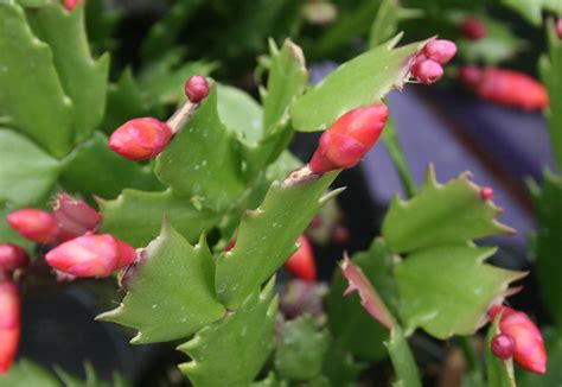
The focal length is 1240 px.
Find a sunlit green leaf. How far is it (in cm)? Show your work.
Position in the image: (170, 291)
Endpoints: (135, 342), (204, 238)
Apparent size = sqrt((204 - 135)^2 + (342 - 238)^2) = 125 px
Actual size ≈ 2.8 cm
Distance from the camera = focal length * actual size / apparent size = 1240 * 2.8 / 125 = 27.8 cm
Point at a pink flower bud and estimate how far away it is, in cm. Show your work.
Position in the image: (91, 255)
Endpoints: (45, 258), (135, 252)
Apparent size = sqrt((135 - 45)^2 + (258 - 252)^2) = 90 px
Actual size ≈ 2.0 cm
Distance from the camera = focal length * actual size / apparent size = 1240 * 2.0 / 90 = 27.6 cm
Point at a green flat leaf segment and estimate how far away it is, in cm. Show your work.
Position in the image: (268, 236)
Endpoints: (219, 298), (330, 172)
Apparent size = sqrt((330 - 219)^2 + (298 - 172)^2) = 168 px
Actual size ≈ 3.9 cm
Distance from the camera = focal length * actual size / apparent size = 1240 * 3.9 / 168 = 28.8 cm
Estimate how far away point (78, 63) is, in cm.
33.3
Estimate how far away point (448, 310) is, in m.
0.335
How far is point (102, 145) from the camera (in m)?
0.341
